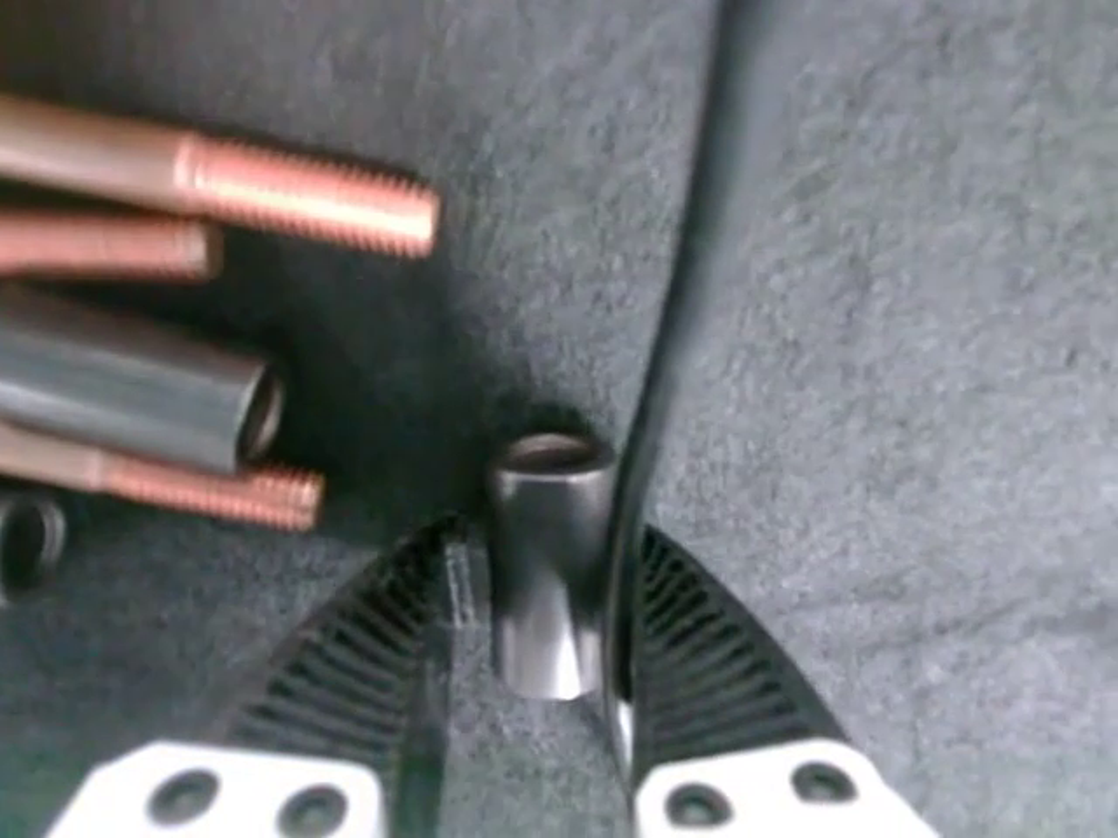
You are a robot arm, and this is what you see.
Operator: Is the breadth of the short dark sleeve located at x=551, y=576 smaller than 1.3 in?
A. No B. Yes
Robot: B. Yes
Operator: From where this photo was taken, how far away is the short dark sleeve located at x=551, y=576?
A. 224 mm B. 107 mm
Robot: B. 107 mm
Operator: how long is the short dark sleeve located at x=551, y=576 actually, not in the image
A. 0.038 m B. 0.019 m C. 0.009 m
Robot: A. 0.038 m
